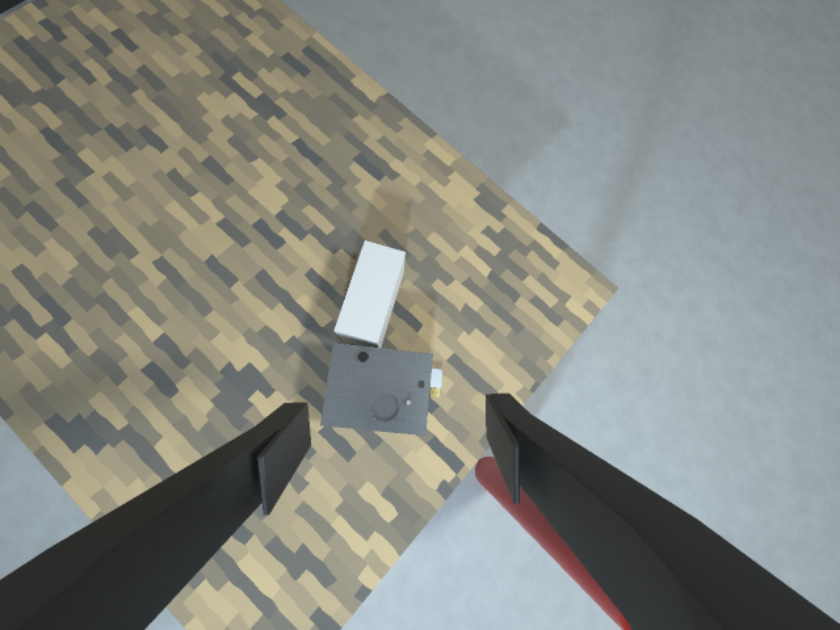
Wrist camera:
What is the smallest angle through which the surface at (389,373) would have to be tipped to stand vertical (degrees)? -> around 90°
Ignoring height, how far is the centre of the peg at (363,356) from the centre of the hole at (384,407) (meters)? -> around 0.06 metres
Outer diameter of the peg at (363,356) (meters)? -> around 0.01 metres
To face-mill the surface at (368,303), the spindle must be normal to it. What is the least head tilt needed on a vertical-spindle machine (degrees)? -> around 0°
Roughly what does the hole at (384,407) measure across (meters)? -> around 0.03 metres
